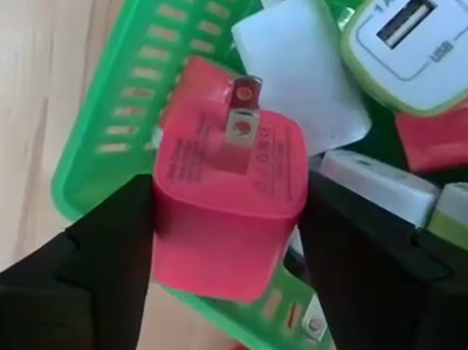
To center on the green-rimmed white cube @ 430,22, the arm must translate right.
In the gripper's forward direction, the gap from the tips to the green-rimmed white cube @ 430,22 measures 1.4 cm.
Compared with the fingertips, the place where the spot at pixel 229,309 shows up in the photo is lower.
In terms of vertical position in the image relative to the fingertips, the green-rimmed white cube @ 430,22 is further up.
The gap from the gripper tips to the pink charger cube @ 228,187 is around 1.6 cm.
